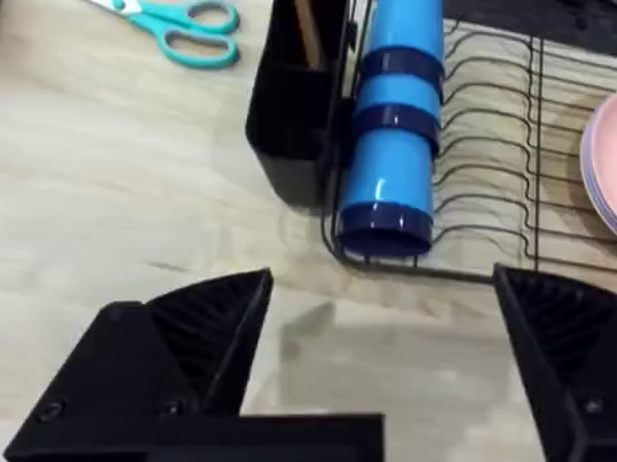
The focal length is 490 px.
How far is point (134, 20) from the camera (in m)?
0.45
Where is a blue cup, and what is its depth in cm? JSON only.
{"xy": [386, 206], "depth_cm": 34.9}
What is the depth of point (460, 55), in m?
0.50
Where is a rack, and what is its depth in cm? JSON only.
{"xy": [528, 84], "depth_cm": 50.2}
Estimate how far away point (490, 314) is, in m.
0.43
